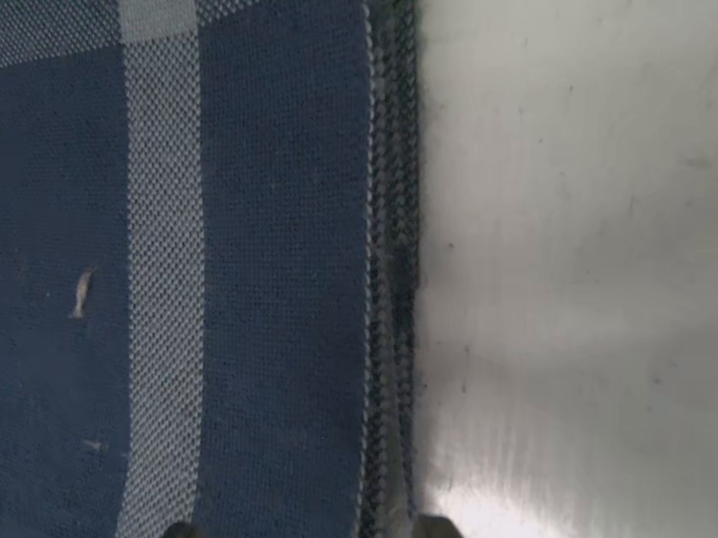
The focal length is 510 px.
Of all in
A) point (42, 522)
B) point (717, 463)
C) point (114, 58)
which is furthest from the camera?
point (42, 522)

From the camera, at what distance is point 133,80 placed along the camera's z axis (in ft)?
0.466

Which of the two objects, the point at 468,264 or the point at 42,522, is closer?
the point at 468,264

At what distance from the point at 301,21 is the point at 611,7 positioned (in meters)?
0.067

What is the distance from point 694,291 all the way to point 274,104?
0.321ft

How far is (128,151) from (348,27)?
7.7 centimetres

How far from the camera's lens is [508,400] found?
13.3cm

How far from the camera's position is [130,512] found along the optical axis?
0.514 feet

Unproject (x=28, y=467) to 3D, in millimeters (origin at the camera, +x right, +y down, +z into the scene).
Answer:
(-126, 72, 175)

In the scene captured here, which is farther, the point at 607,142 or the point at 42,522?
the point at 42,522

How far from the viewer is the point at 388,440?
0.421ft

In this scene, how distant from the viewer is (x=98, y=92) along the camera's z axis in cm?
14.8

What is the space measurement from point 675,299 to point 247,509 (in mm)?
111

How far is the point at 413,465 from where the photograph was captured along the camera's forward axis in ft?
0.453

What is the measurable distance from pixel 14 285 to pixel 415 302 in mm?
148

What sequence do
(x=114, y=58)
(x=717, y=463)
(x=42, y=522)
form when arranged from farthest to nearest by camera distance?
1. (x=42, y=522)
2. (x=114, y=58)
3. (x=717, y=463)

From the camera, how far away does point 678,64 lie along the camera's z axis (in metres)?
0.117

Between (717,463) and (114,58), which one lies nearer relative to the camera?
(717,463)

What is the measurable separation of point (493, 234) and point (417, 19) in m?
0.054

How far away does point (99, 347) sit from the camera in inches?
6.17

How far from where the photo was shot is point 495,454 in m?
0.135

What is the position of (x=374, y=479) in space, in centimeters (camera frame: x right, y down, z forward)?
(0.2, 4.7, 12.8)

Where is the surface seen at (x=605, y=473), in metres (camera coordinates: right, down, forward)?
(0.052, 0.041, 0.128)
